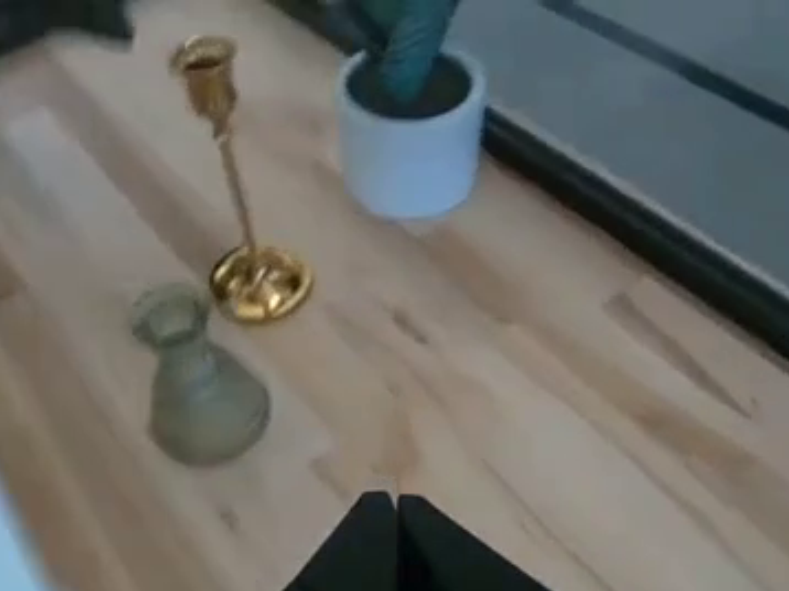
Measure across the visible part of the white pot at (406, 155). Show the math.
Real size ≈ 9.1 cm
Edge pixels: (340, 137), (481, 134)
Size in the image = √((481 − 340)² + (137 − 134)²) = 141 px
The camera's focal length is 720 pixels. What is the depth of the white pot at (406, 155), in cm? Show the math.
Depth = focal length × real size ÷ size in the image = 720 × 9.1 ÷ 141 = 46.5 cm
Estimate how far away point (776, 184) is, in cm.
161.5
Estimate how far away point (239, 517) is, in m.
0.380
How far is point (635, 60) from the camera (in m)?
1.924
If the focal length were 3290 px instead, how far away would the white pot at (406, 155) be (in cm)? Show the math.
Depth = focal length × real size ÷ size in the image = 3290 × 9.1 ÷ 141 = 212.3 cm
